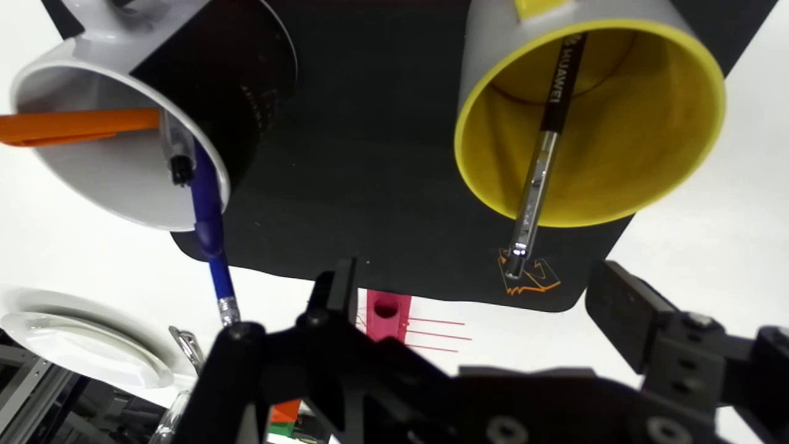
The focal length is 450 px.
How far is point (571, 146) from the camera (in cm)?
20.6
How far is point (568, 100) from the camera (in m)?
0.179
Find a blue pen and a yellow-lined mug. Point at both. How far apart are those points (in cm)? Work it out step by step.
Blue pen: at (206, 199), depth ≈ 19.2 cm
Yellow-lined mug: at (648, 106), depth ≈ 18.8 cm
Gap in the image plane ≈ 19.1 cm
Depth gap = 19.2 − 18.8 = 0.4 cm
Straight-line distance = √(gap in the image plane² + depth gap²) = √(19.1² + 0.4²) = 19.1 cm
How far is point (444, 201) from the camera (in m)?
0.326
